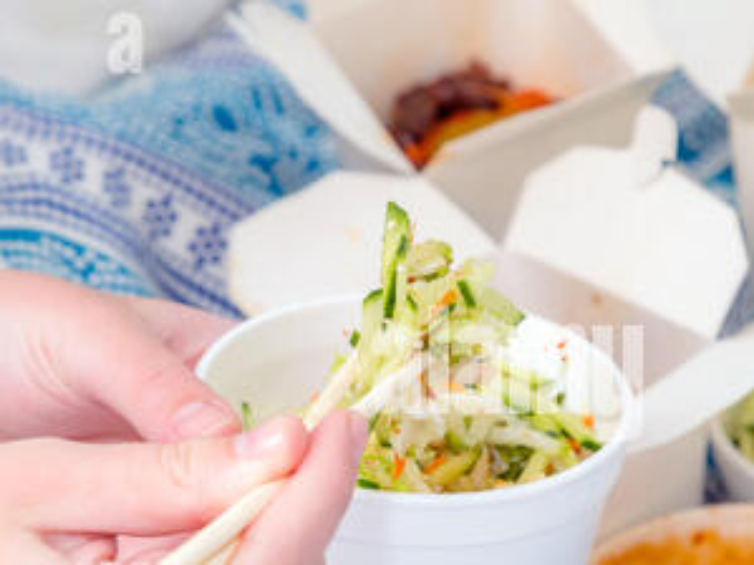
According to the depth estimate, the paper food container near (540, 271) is 753 mm from the camera.
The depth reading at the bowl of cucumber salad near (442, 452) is 562 mm.
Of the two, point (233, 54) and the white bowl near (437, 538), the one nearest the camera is the white bowl near (437, 538).
